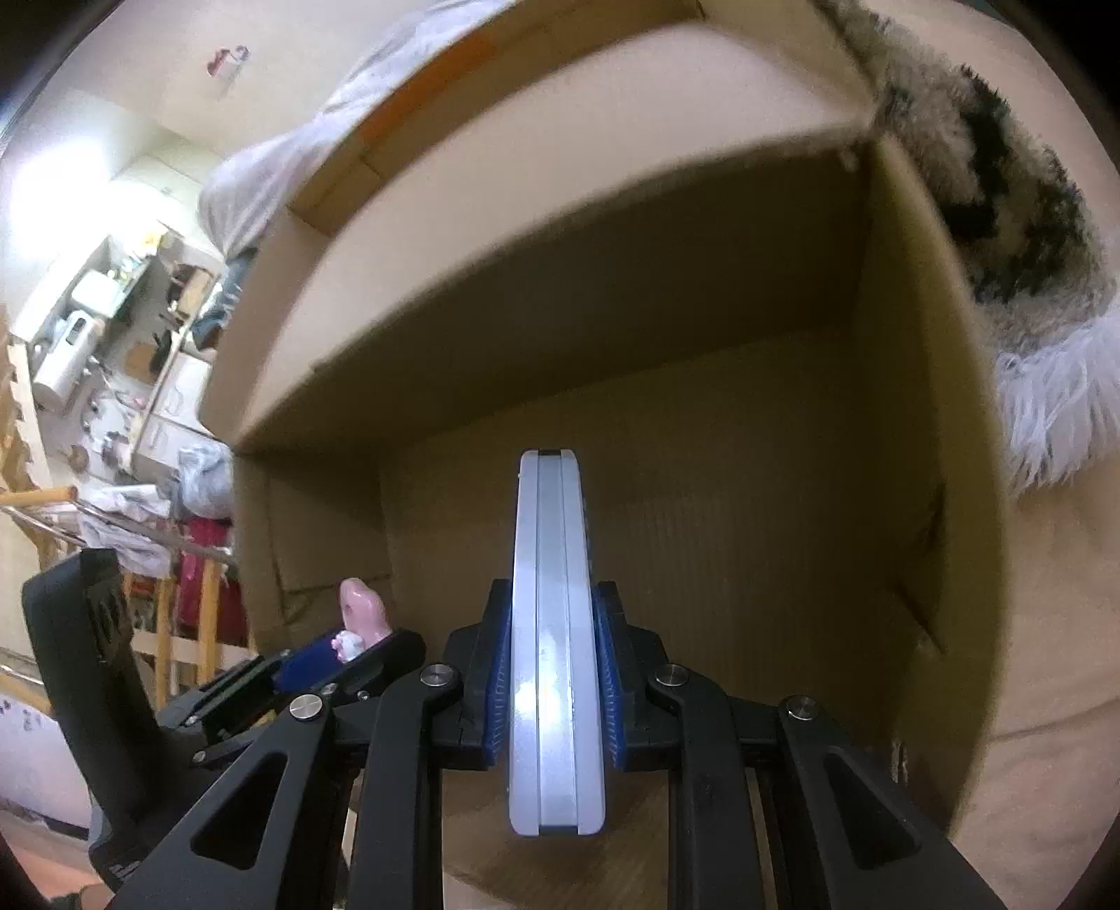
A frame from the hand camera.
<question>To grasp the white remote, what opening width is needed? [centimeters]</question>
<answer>1.9 cm</answer>
